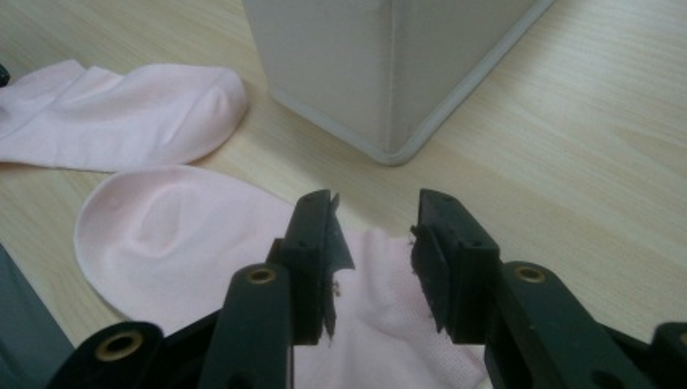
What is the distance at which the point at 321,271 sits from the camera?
0.241 feet

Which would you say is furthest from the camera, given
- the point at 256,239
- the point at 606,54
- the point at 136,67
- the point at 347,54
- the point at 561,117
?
the point at 136,67

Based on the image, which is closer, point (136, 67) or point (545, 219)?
point (545, 219)

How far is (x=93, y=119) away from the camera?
0.227m

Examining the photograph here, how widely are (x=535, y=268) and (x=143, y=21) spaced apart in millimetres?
328

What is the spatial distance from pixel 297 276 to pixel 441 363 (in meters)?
0.095

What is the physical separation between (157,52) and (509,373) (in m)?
0.290

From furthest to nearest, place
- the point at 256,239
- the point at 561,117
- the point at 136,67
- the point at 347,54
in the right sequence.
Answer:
the point at 136,67
the point at 561,117
the point at 256,239
the point at 347,54

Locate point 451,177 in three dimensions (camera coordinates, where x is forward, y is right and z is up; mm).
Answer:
(183, 56, 9)

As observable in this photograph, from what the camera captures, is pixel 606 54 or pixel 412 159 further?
pixel 606 54

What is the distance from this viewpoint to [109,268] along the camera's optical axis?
0.171m

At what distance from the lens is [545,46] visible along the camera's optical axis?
0.230 meters

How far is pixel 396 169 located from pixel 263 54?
0.101 meters

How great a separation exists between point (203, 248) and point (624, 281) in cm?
19.1

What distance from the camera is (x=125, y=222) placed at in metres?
0.184

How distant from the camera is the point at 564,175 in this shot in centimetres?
17.9

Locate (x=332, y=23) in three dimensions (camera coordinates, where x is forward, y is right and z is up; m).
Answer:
(0.144, -0.004, 0.070)

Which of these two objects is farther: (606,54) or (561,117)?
(606,54)

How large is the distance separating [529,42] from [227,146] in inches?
8.13

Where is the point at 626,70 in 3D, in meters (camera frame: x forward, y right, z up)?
(0.214, 0.173, 0.076)

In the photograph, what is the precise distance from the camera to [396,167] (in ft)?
0.620

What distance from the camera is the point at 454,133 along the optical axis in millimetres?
198

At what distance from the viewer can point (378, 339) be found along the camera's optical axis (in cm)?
14.4
